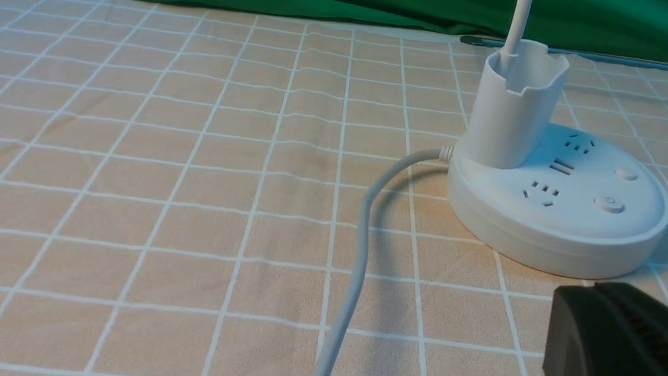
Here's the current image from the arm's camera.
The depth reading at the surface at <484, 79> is 35.6 cm.
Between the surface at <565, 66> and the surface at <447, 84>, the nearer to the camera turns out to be the surface at <565, 66>.
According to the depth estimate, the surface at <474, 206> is 35.7 cm from the camera.
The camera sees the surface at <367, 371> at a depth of 27.7 cm.
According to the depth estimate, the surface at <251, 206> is 36.4 cm from the camera.
